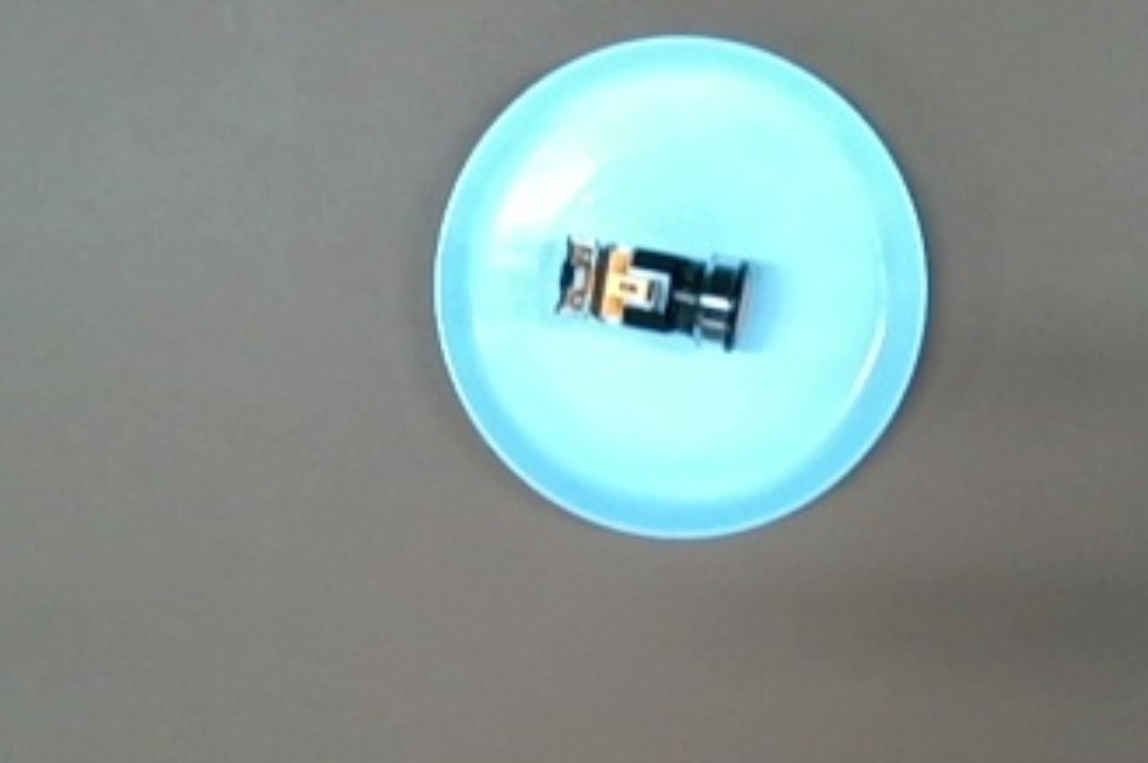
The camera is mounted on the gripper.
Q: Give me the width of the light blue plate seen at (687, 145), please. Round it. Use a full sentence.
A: The light blue plate seen at (687, 145) is roughly 18cm across.
